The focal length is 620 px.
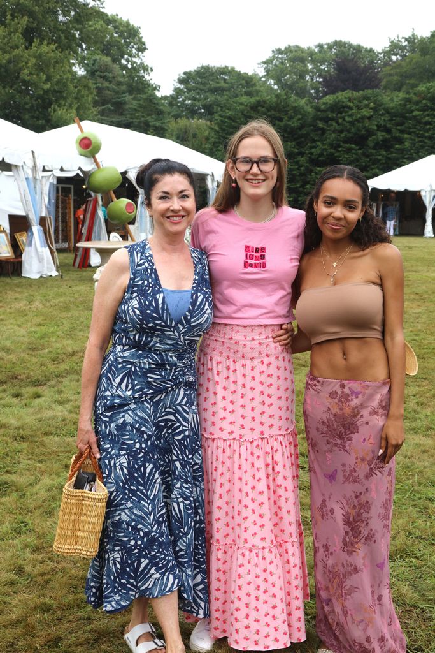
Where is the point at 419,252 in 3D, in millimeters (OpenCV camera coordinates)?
(6438, -2366, 19906)

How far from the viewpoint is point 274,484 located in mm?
2492

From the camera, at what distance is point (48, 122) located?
3338cm

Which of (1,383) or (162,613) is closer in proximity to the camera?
(162,613)

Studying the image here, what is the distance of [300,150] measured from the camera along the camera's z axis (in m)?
35.1

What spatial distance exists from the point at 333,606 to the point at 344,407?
31.7 inches

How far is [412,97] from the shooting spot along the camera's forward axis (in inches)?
1340

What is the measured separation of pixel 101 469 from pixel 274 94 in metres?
37.4

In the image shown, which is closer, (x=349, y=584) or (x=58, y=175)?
(x=349, y=584)

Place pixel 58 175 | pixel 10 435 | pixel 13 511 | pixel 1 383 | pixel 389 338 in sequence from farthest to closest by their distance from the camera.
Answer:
1. pixel 58 175
2. pixel 1 383
3. pixel 10 435
4. pixel 13 511
5. pixel 389 338

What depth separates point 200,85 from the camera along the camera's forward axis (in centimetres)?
6041

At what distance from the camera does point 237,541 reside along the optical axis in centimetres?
247

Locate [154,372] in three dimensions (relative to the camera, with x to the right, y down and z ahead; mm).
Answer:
(-231, 167, 2291)

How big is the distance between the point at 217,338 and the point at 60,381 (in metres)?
4.17

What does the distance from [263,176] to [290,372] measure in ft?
2.60

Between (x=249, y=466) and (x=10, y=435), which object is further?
(x=10, y=435)

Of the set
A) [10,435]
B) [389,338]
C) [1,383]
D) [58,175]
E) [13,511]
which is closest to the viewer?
[389,338]

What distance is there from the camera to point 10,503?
3.80 meters

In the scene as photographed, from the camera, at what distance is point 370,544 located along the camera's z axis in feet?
7.60

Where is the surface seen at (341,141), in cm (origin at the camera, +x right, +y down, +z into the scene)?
(680, -1015, 3438)

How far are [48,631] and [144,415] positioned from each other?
3.74 ft

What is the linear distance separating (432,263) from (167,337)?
50.5ft

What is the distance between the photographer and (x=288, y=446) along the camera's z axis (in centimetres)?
253
